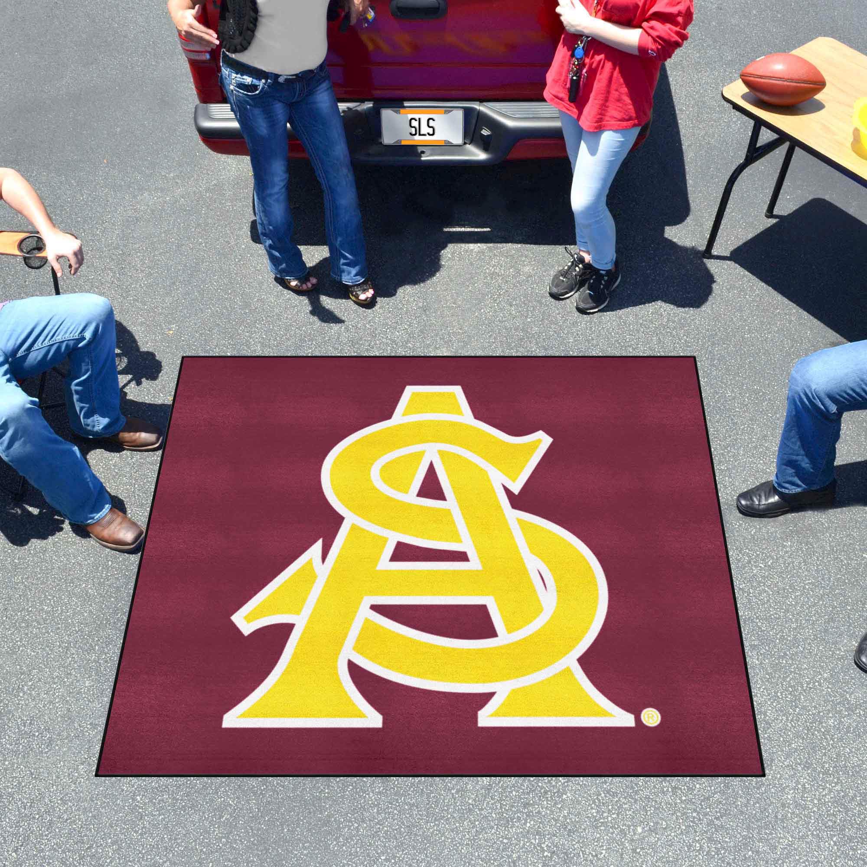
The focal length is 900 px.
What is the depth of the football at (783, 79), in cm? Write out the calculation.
Edges: (740, 79), (825, 79)
Real size ≈ 33.2 cm
Size in the image = 825 - 740 = 85 px
Distance = focal length · real size / size in the image = 900 · 33.2 / 85 = 351.5 cm
